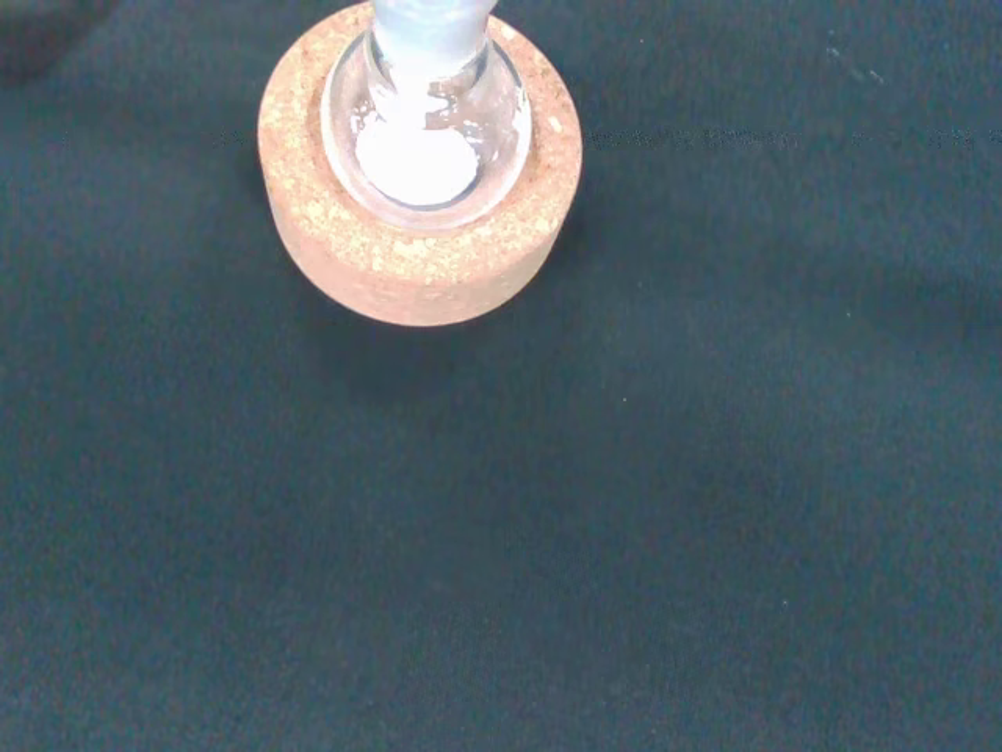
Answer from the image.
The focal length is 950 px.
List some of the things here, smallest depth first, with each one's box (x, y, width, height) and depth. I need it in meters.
1. clear glass flask: [321, 0, 211, 230]; 0.216 m
2. cork ring stand: [258, 3, 324, 324]; 0.224 m

